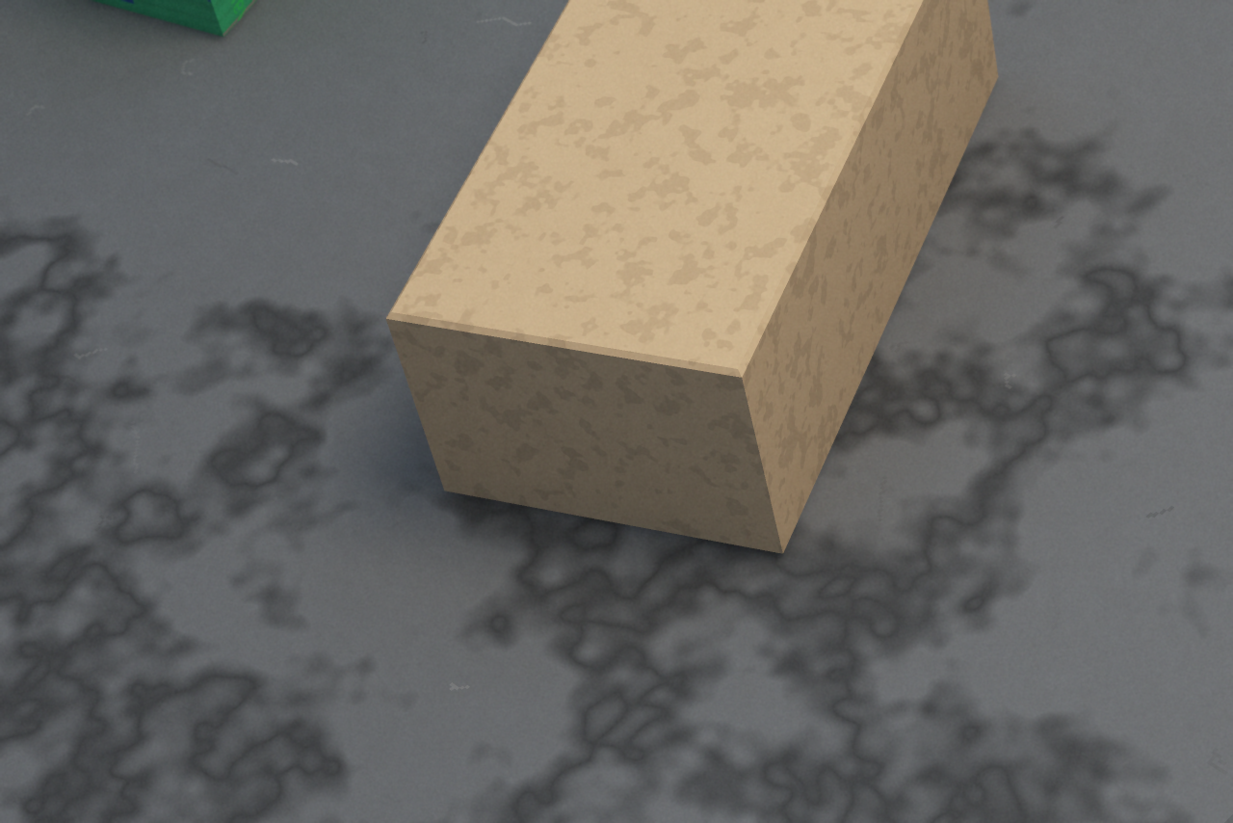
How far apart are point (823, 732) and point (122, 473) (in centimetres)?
13.4

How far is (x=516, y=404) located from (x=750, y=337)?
42 mm

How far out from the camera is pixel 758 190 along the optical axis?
0.51 meters

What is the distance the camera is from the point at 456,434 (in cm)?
52.1

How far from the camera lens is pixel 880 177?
1.728ft

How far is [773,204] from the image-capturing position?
50.5cm

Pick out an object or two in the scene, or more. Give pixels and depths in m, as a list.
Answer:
- box [687, 253]: 0.502 m

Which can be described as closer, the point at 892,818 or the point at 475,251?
the point at 892,818

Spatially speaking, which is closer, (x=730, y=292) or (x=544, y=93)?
(x=730, y=292)

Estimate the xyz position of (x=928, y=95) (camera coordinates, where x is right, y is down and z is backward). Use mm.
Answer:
(51, -52, -542)

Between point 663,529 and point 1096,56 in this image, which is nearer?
point 663,529

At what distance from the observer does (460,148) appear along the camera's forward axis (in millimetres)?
591

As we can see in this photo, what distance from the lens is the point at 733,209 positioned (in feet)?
1.66

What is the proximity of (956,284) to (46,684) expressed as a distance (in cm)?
16.0

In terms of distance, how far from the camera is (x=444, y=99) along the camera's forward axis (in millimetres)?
601

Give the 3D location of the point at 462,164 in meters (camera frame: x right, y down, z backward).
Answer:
(-0.027, -0.044, -0.588)

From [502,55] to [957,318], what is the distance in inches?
4.44

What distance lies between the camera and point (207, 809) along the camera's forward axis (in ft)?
1.64
